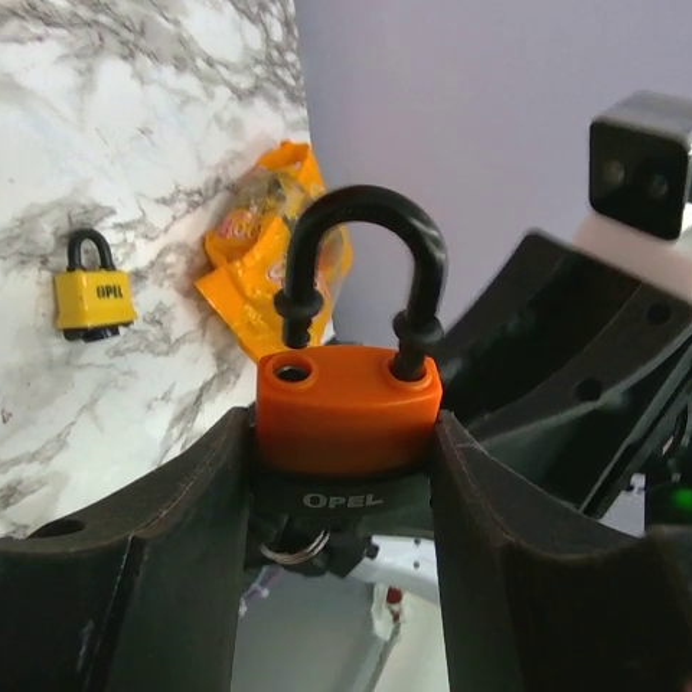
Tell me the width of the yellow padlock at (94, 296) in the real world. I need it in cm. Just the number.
4.3
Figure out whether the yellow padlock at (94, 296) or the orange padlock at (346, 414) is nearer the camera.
orange padlock
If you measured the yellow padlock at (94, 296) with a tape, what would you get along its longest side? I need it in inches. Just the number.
2.8
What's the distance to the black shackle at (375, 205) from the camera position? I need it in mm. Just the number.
104
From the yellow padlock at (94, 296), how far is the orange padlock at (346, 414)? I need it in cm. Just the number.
28.7
